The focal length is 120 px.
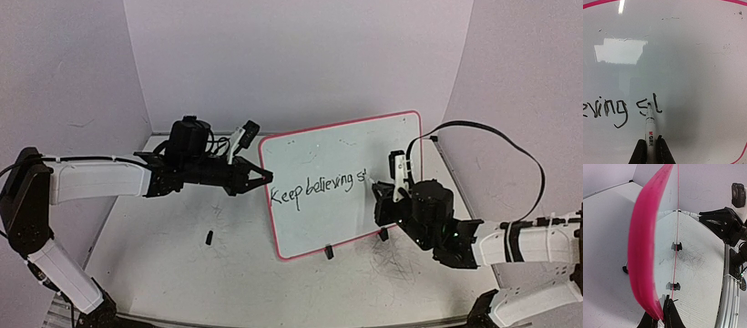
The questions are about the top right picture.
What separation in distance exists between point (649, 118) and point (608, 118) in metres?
0.067

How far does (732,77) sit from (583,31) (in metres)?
0.205

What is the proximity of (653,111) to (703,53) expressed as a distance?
0.317 feet

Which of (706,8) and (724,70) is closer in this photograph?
(706,8)

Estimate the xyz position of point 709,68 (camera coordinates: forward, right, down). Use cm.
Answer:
(15.0, 5.8, -1.7)

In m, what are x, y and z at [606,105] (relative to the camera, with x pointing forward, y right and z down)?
(0.145, -0.076, 0.032)

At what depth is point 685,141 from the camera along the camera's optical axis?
17.1cm

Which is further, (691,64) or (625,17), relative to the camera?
(691,64)

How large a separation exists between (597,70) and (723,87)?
166 millimetres

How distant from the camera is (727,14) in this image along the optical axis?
135 millimetres

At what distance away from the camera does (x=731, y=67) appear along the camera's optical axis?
154mm

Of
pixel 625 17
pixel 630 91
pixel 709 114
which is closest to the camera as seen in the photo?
pixel 625 17

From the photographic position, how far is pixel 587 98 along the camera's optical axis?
0.140 metres

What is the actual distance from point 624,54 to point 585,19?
7.1 cm

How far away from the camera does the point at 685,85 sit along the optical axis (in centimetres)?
15.1

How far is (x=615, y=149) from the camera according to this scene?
0.163 metres

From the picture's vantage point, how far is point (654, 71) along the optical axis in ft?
0.467

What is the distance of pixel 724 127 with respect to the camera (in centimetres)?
17.6

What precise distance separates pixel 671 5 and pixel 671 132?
0.542 ft

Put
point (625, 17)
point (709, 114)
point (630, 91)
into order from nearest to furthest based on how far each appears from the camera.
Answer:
point (625, 17) < point (630, 91) < point (709, 114)

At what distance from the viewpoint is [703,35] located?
0.139 meters

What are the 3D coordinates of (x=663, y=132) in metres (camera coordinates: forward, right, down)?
(0.163, -0.001, 0.071)
